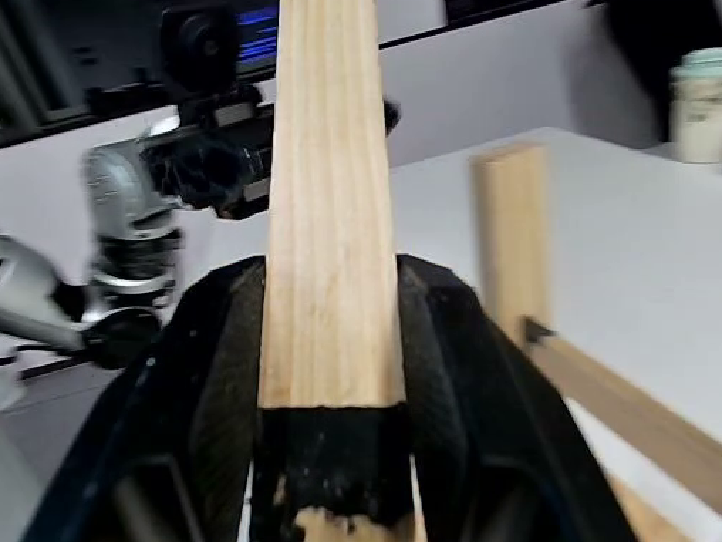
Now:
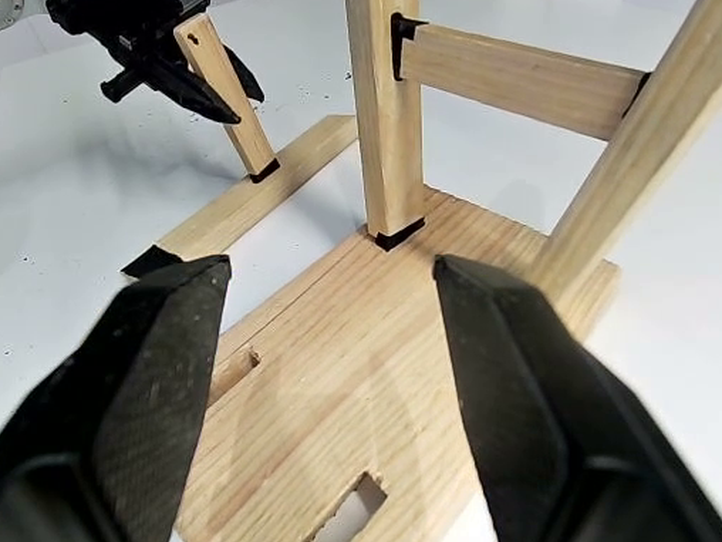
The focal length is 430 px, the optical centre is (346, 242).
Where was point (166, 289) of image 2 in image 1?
on the gripper
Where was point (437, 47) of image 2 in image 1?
[564, 365]
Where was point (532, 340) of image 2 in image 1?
on the gripper
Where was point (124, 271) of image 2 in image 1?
hidden
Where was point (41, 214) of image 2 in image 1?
hidden
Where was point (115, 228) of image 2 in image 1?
hidden
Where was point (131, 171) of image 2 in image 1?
hidden
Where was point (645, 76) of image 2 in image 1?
out of view
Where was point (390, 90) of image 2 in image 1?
hidden
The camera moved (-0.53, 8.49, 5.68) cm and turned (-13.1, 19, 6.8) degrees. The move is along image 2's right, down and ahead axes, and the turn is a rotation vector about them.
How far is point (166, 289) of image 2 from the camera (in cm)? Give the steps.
In image 1: it moves with the camera, so can't triangulate
Depth by eye ≈ 7.5 cm
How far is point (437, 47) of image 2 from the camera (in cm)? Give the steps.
In image 1: (564, 365)
Lens distortion: small
Without the rotation = (564, 365) rotated by (13.1, -19, -6.8) degrees = (407, 241)
Shift in y = 241 - 47 = 194 px
Pixels from centre = 241 - 242 = -1 px
Depth = (focal length × move down - pixels from centre × move ahead) / shift = (430 × 8.49 - (-1) × 5.68) / 194 = (3650.7 - (-5.68)) / 194 = 3656.38 / 194 = 18.8 cm
